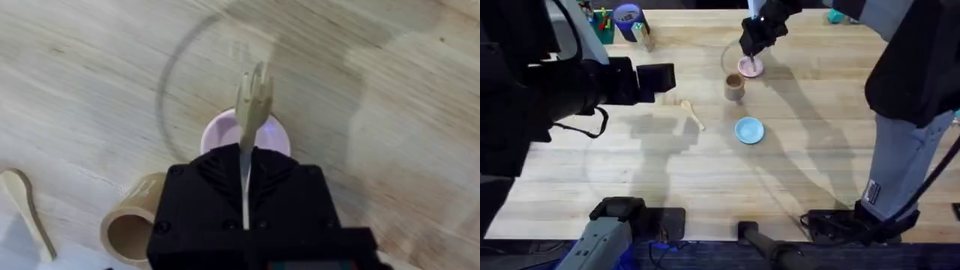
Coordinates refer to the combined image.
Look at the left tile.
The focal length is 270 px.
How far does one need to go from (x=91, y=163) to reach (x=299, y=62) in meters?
0.218

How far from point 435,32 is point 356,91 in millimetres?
73

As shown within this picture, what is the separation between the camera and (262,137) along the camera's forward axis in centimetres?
24.2

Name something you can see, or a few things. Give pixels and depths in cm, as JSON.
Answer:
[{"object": "small pink plate", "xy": [215, 131], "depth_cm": 24.2}, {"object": "tan-brown container", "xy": [131, 226], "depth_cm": 24.6}, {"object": "wooden spoon", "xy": [26, 207], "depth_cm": 28.4}, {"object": "slim pale wooden utensil", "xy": [253, 95], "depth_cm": 18.9}]

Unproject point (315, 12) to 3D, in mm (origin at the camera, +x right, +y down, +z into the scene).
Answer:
(57, -94, 217)

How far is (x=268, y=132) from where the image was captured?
0.783 ft

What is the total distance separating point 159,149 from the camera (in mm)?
259

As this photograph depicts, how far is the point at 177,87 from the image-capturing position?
24.2 cm

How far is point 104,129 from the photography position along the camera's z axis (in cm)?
25.8

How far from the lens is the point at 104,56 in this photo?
0.238m

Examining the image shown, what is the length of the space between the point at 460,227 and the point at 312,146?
6.51 inches

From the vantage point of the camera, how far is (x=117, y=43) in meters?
0.234

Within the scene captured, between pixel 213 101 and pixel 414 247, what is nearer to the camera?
pixel 213 101

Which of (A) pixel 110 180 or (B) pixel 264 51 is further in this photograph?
(A) pixel 110 180

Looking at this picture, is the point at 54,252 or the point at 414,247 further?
the point at 54,252

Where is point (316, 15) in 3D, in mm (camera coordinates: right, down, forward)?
(58, -92, 217)

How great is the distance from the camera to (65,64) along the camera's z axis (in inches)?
9.54

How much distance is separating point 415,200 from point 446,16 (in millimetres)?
160
